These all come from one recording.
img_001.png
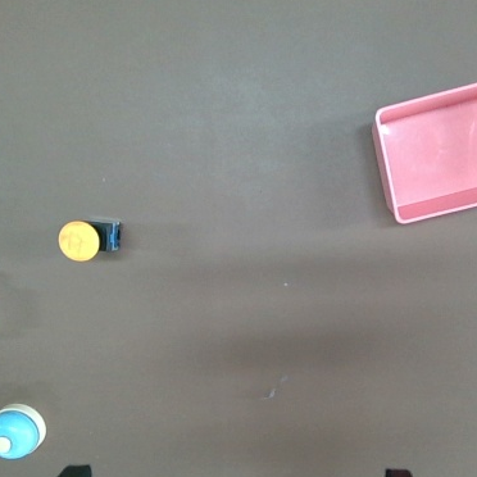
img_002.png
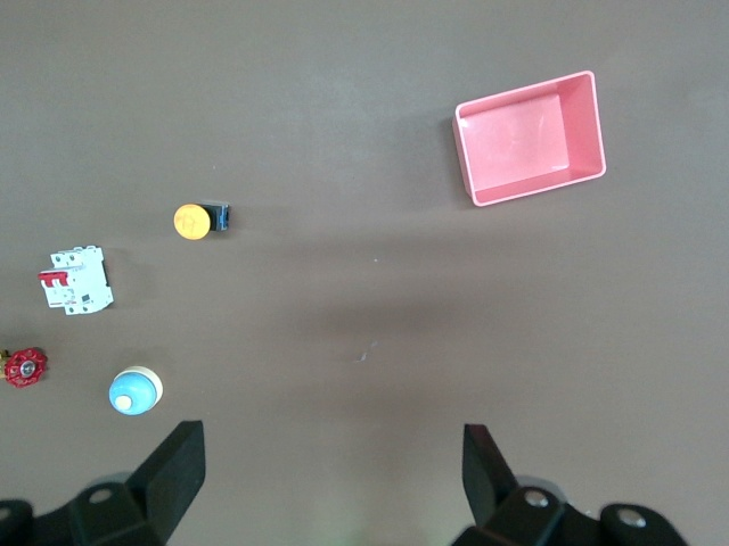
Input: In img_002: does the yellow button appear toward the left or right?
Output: left
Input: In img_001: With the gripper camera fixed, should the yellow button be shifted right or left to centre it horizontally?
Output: right
